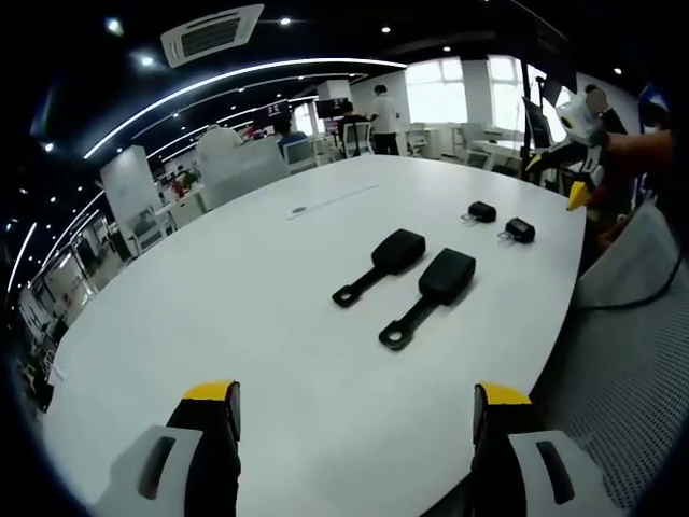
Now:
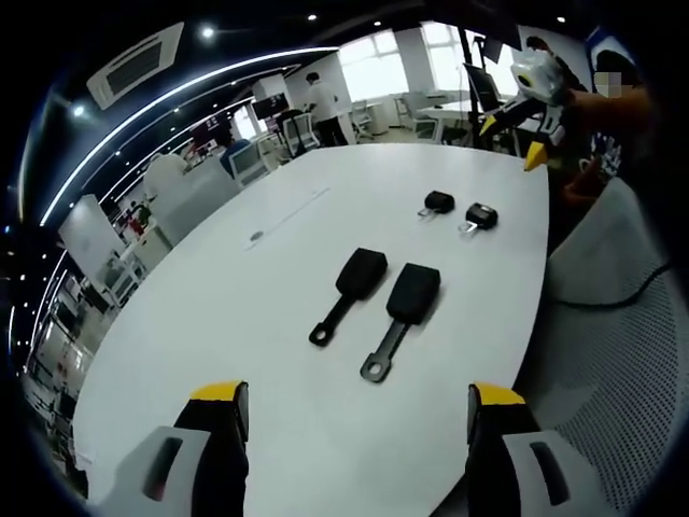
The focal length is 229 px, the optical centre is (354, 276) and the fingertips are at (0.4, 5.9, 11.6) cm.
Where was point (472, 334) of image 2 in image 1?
[499, 325]
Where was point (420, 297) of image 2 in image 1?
[453, 280]
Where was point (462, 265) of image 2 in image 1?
[497, 266]
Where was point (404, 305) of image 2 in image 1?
[436, 282]
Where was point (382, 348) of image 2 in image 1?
[407, 319]
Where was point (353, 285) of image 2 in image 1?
[389, 257]
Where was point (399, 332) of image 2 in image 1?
[426, 309]
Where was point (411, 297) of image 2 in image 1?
[445, 277]
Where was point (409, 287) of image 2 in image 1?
[444, 268]
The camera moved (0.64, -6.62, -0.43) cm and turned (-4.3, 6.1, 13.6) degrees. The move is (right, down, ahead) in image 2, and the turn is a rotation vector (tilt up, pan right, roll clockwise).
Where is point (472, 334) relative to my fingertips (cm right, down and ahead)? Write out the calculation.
Match in image 1: (499, 325)
Lens distortion: too large to triangulate
Depth by eye ≈ 23.4 cm
Right of the camera ≈ 13.5 cm
Down from the camera ≈ 6.7 cm
From the fingertips = (right, down, depth) − fingertips = (13.5, 6.7, 23.4) − (0.4, 5.9, 11.6) = (13.1, 0.8, 11.8) cm
Between the fingers? no
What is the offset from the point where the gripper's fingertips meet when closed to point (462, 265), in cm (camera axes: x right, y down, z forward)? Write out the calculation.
Match in image 1: (497, 266)
Lens distortion: too large to triangulate
Depth by eye ≈ 30.7 cm
Right of the camera ≈ 15.6 cm
Down from the camera ≈ -1.5 cm
From the fingertips = (right, down, depth) − fingertips = (15.6, -1.5, 30.7) − (0.4, 5.9, 11.6) = (15.2, -7.4, 19.1) cm
Between the fingers? no
